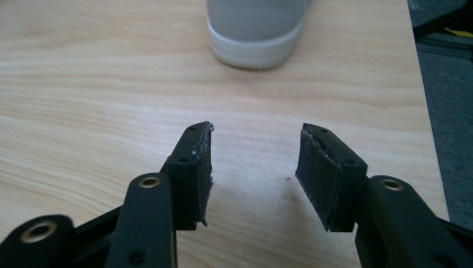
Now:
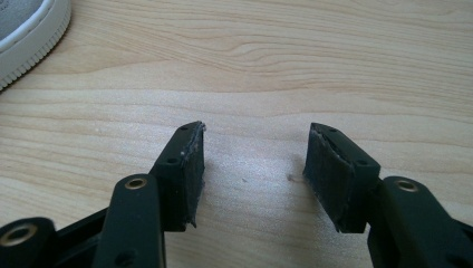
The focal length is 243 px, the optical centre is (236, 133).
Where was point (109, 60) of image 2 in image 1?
[75, 38]
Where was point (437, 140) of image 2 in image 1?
[309, 78]
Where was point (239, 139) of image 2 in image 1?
[158, 84]
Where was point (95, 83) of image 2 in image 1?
[63, 53]
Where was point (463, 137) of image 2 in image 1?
[329, 76]
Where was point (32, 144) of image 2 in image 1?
[15, 93]
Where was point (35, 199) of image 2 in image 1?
[13, 125]
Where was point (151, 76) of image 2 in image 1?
[104, 47]
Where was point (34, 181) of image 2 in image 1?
[13, 115]
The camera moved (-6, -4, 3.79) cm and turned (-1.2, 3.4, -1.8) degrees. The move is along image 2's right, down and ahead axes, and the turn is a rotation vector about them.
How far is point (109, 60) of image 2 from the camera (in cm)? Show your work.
Same point in image 1: (75, 38)
Lens distortion: small
Corrected for the turn = (75, 38) rotated by (1.2, -3.4, 1.8) degrees = (55, 22)
Parallax in x = 55 − 109 = -54 px
Pixels from centre = 55 − 236 = -181 px
Depth = (focal length × move right − pixels from centre × move ahead) / parallax = (243 × (-6) − (-181) × 3.79) / (-54) = (-1458 − (-685.99)) / (-54) = -772.01 / (-54) = 14.3 cm
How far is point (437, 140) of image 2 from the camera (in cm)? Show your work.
Same point in image 1: (309, 78)
Lens distortion: small
Corrected for the turn = (309, 78) rotated by (1.2, -3.4, 1.8) degrees = (296, 76)
Parallax in x = 296 − 437 = -141 px
Pixels from centre = 296 − 236 = 60 px
Depth = (focal length × move right − pixels from centre × move ahead) / parallax = (243 × (-6) − 60 × 3.79) / (-141) = (-1458 − 227.4) / (-141) = -1685.4 / (-141) = 12.0 cm
